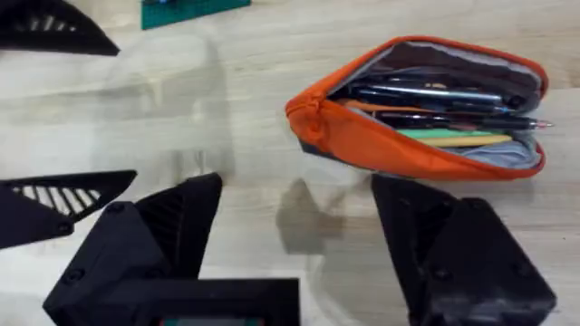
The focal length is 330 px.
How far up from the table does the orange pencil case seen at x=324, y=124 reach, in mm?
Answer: Its top is 103 mm up.
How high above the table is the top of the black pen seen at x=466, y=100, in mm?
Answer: It reaches 46 mm.
